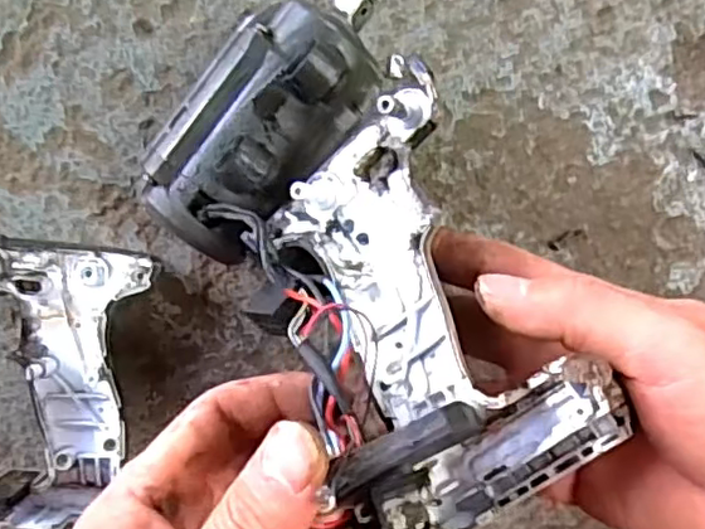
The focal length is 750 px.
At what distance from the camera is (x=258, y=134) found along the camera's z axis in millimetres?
313

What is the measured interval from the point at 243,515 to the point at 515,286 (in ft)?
0.380

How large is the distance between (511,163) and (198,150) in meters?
0.160

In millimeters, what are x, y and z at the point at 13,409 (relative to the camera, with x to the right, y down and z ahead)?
(-177, 76, 385)

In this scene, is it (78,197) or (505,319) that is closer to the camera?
(505,319)

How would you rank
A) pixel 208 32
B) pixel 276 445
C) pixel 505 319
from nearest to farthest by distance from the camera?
pixel 276 445
pixel 505 319
pixel 208 32

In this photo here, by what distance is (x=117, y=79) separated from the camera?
0.368 m

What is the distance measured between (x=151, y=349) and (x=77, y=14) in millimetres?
172

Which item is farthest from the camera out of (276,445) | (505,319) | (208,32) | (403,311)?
(208,32)

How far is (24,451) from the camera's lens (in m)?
0.387

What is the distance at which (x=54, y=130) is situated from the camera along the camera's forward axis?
1.209 feet

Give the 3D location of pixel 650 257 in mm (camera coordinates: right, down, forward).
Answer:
(152, -4, 393)

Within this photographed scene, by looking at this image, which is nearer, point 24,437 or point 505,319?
point 505,319

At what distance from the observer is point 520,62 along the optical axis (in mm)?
378

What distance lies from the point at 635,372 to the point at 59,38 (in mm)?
302

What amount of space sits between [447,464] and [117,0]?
26.7 cm

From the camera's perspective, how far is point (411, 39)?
14.67 inches

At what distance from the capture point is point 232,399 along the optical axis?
0.260 metres

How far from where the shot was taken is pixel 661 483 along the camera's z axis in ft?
0.893

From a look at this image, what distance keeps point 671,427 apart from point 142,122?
0.885 feet

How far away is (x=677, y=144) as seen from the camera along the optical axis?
0.387m

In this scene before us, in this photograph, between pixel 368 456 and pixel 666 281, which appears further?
pixel 666 281

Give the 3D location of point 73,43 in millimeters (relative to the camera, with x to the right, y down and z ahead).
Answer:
(-139, -110, 365)
